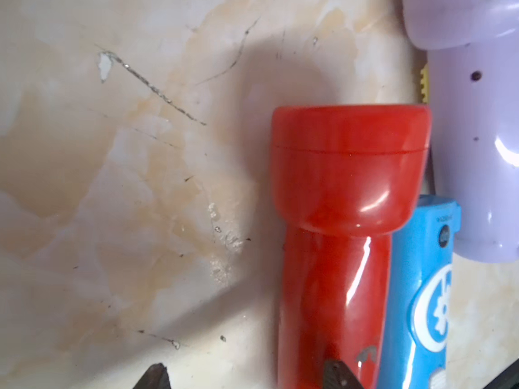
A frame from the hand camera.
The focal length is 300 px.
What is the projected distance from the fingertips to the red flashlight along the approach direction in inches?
~0.5 inches

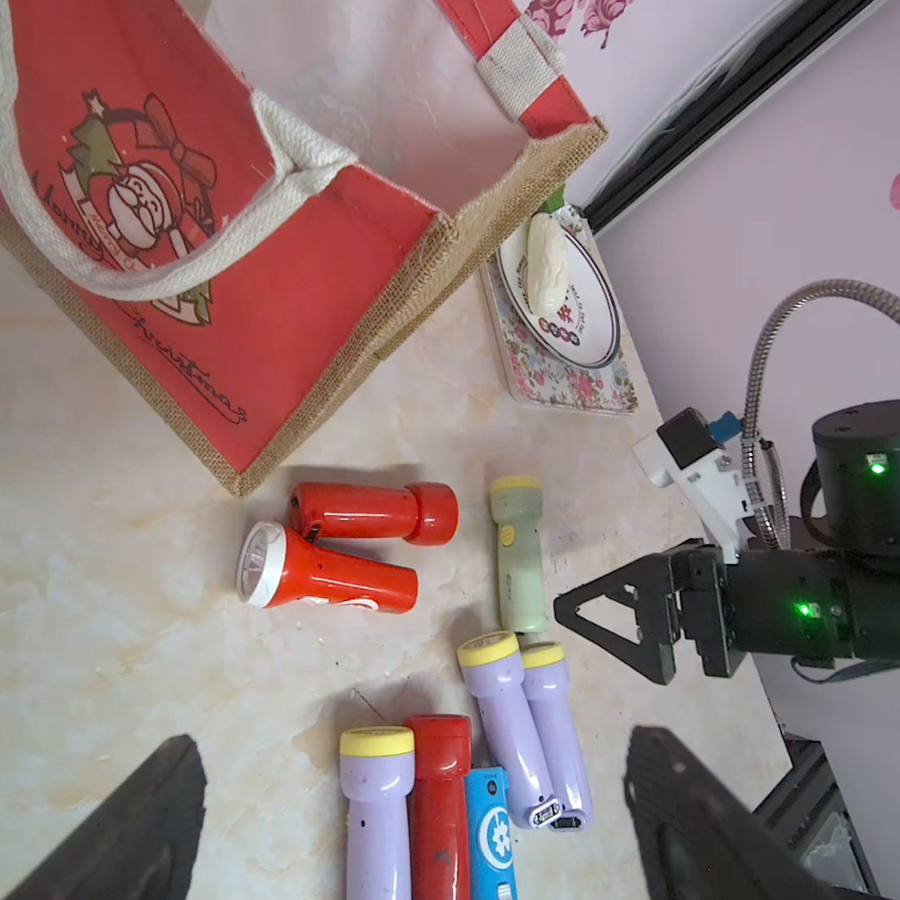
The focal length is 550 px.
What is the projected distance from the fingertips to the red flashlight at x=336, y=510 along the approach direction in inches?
~9.9 inches

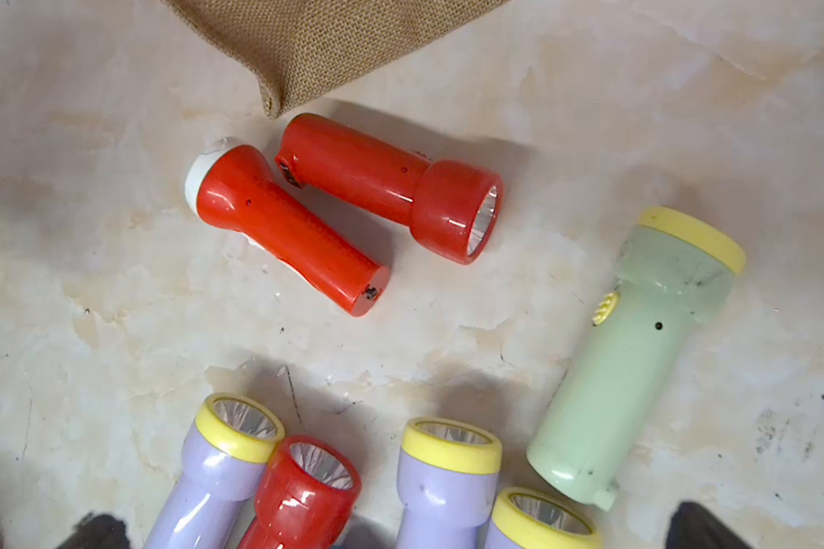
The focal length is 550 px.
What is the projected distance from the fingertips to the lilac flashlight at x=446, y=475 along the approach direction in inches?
~4.2 inches

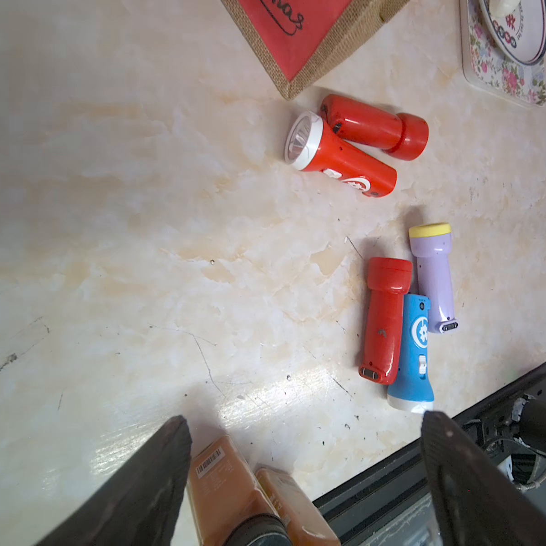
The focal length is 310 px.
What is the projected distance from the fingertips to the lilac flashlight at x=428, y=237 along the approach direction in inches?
~10.1 inches

